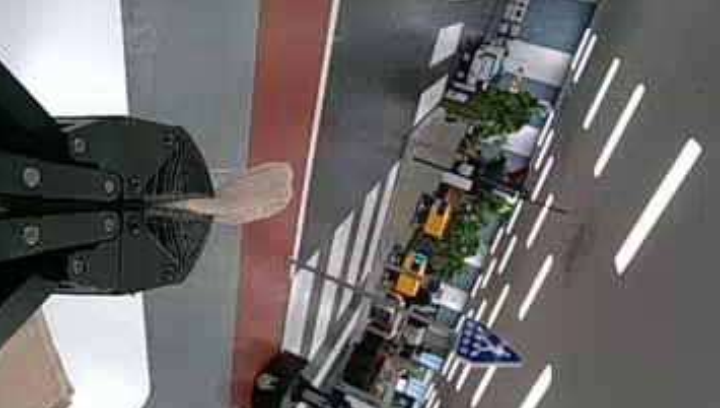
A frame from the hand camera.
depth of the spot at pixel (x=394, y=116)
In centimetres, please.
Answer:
551.0 cm
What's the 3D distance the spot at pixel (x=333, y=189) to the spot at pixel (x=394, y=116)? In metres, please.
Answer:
1.673 m
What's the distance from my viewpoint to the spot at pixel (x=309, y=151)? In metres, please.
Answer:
3.431 m
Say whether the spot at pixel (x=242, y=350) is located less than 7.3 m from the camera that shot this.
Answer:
yes
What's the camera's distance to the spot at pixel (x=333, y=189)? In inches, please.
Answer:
170.1 in
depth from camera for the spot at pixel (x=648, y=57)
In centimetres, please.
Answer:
576.3 cm
